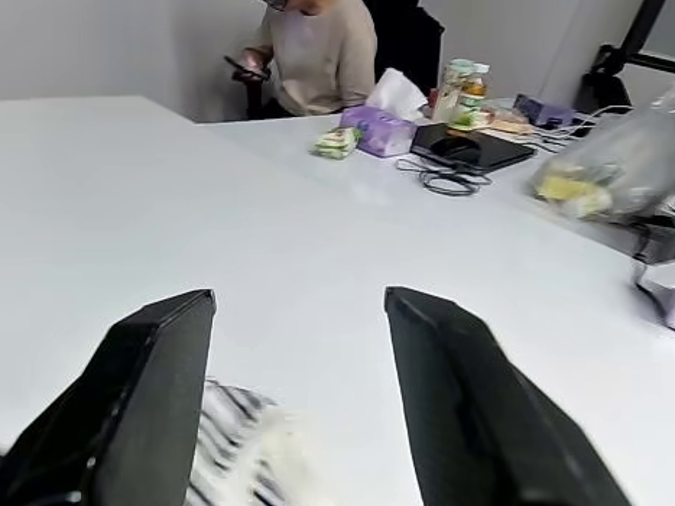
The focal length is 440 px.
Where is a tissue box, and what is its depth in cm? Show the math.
Pixel: (386, 138)
Endpoints: (341, 120), (411, 144)
Apparent size = √((411 − 341)² + (144 − 120)²) = 74 px
Physical size ≈ 15.1 cm
Depth = focal length × physical size ÷ apparent size = 440 × 15.1 ÷ 74 = 89.8 cm
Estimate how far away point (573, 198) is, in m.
0.758
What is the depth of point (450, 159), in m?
0.859
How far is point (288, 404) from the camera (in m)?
0.309
